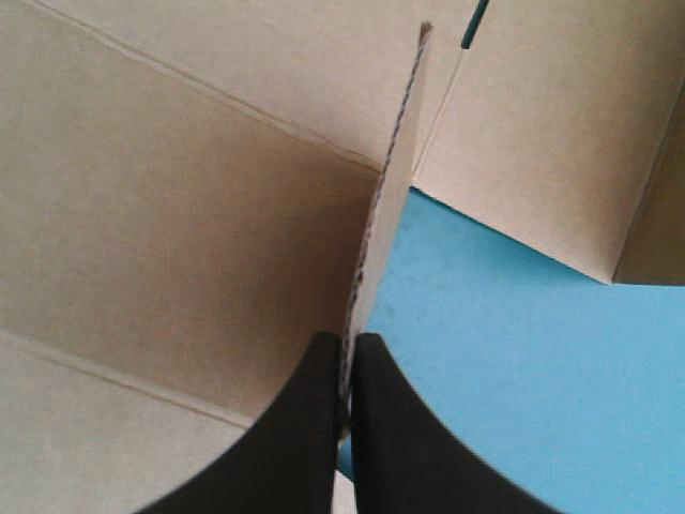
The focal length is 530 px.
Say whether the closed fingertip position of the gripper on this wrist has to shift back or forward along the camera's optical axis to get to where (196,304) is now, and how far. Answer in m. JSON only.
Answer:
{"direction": "forward", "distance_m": 0.065}

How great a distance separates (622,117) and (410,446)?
0.22m

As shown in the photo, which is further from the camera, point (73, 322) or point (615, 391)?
point (615, 391)

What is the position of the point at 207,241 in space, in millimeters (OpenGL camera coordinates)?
(-48, -3, -189)

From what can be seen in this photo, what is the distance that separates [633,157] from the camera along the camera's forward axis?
0.24 m

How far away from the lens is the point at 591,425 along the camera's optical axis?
0.23m

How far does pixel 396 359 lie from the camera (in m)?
0.21

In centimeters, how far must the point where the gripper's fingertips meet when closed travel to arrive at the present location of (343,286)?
8.0

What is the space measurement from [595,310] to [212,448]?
16.9cm

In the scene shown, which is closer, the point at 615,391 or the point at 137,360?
the point at 137,360

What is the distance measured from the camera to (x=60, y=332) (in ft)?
0.58

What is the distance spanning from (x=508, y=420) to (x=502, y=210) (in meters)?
0.09

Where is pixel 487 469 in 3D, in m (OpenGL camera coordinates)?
(0.019, -0.031, -0.070)

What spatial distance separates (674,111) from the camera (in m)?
0.25

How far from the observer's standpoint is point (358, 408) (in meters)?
0.10

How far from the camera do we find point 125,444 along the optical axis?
0.591ft

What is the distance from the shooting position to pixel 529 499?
0.06 meters

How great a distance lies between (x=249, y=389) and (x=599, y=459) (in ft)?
0.52

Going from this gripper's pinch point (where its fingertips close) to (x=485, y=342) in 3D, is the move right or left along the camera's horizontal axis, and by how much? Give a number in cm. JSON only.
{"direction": "right", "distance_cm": 5.8}

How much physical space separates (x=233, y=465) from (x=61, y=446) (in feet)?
0.45

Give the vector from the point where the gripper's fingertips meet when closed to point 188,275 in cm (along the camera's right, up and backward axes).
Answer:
(-5.5, 1.7, -6.4)

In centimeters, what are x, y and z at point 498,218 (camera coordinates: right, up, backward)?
(6.5, 0.5, -22.0)

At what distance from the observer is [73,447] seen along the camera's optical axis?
0.18 metres

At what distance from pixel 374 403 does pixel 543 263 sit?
16.1cm
